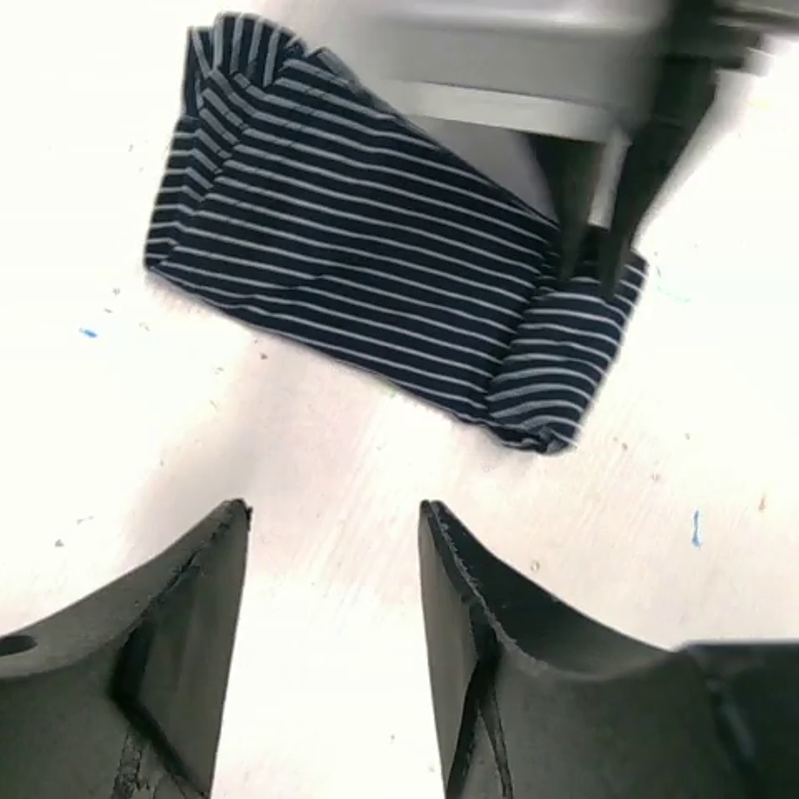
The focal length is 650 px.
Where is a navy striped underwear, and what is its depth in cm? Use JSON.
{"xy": [315, 215], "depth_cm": 25.3}
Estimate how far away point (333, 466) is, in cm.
26.1
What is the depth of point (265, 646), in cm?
25.7
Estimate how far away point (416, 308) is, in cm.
26.1
